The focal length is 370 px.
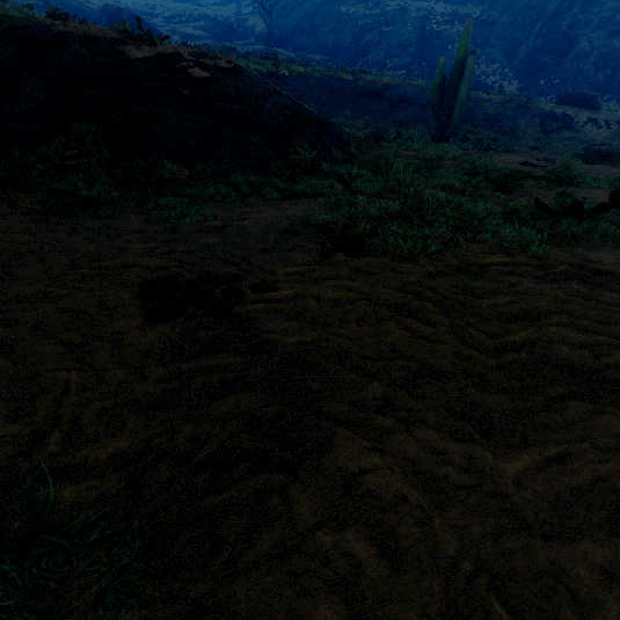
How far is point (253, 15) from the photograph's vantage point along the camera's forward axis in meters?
58.3

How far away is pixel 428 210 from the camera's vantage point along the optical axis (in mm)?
4232

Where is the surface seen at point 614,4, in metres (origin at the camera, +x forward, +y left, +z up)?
(36.59, -29.26, 29.34)

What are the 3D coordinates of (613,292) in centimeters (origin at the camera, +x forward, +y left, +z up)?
(265, -215, 12)

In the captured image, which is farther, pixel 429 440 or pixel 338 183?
pixel 338 183

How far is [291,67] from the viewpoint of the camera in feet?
66.9

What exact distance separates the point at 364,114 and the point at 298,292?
20.8m

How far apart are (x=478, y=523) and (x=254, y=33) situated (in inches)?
2614

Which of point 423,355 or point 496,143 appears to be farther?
point 496,143

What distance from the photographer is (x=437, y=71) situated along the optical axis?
47.9 feet

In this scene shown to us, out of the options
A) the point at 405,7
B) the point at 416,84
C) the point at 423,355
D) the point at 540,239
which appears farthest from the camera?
the point at 405,7

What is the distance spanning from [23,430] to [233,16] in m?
74.0

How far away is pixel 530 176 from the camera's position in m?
7.63

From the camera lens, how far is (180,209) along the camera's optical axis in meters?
4.23

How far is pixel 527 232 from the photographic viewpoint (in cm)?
393

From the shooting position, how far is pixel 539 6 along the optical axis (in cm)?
4070

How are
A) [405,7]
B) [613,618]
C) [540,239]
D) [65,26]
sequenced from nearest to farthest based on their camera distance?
[613,618] < [540,239] < [65,26] < [405,7]

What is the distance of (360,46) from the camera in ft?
142

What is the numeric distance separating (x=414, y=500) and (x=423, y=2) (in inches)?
2605

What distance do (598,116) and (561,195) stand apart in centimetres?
2576

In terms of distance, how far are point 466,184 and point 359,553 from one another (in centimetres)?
726

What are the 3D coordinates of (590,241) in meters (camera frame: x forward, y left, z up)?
(3.89, -2.90, 0.70)

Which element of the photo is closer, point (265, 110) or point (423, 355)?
point (423, 355)
